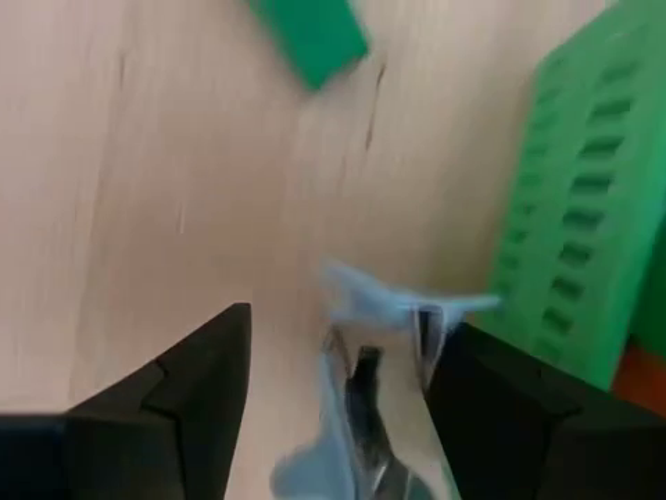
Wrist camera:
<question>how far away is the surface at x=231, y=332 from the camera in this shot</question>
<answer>It's roughly 3.4 in from the lens.</answer>
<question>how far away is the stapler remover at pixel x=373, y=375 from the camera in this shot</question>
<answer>It's roughly 5.1 in from the lens.</answer>
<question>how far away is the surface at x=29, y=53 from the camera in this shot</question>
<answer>It's roughly 4.0 in from the lens.</answer>
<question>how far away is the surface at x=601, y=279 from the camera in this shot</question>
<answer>It's roughly 3.1 in from the lens.</answer>
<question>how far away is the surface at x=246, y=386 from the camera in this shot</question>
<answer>It's roughly 3.8 in from the lens.</answer>
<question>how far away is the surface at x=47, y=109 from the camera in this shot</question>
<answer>It's roughly 4.1 in from the lens.</answer>
